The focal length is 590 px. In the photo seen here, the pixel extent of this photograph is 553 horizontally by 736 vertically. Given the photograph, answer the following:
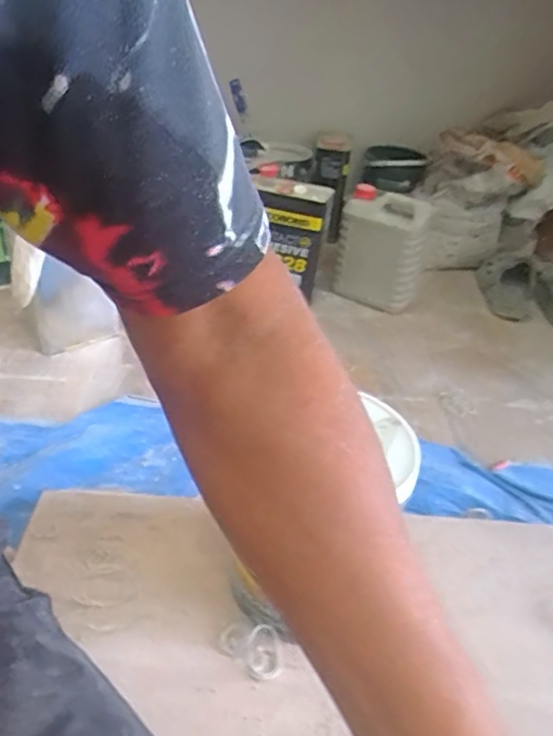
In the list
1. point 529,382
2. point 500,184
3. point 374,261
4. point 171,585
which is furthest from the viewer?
point 500,184

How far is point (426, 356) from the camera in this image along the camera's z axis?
109.0 cm

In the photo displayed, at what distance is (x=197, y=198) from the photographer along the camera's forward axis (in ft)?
0.665

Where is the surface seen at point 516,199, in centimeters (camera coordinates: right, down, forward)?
(55.2, -38.7, 137.0)

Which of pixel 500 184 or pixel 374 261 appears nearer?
pixel 374 261

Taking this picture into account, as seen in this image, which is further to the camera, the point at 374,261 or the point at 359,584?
the point at 374,261

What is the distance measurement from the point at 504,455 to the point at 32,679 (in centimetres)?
83.8

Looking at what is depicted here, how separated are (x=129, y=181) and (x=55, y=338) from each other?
925 millimetres

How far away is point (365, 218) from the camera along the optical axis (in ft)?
3.939

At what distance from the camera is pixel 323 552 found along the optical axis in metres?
0.231

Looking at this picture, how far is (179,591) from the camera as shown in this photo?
63.6 cm

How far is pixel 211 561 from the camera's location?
668mm

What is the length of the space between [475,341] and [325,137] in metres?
0.652

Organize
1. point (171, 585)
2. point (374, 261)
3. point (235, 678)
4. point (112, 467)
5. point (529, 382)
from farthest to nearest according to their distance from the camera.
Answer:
point (374, 261) → point (529, 382) → point (112, 467) → point (171, 585) → point (235, 678)

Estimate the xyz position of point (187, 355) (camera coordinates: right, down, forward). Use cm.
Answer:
(-3.6, -0.5, 23.8)

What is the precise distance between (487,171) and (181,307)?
1.229 m

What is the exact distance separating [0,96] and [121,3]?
0.045 m

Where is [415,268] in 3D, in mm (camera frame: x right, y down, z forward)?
(280, -202, 1198)

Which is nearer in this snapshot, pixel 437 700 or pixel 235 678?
pixel 437 700

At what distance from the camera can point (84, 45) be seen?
0.170 meters

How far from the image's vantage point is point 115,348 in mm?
1077

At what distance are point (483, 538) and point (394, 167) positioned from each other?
1013mm

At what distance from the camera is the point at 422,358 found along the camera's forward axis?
43.35 inches
